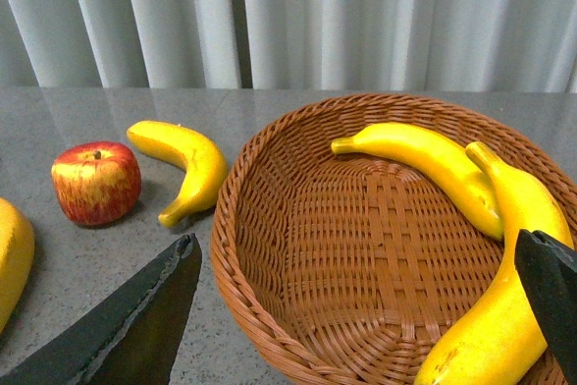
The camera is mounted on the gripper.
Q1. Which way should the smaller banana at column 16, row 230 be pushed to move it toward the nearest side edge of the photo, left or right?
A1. left

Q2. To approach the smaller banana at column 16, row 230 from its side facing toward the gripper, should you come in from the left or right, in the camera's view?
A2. right

